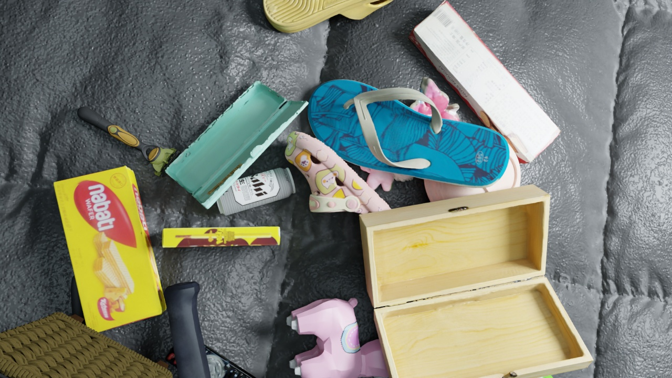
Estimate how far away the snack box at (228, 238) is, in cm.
64.8
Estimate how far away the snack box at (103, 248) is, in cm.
63.0
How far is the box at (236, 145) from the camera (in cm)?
64.4
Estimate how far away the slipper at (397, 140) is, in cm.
65.8
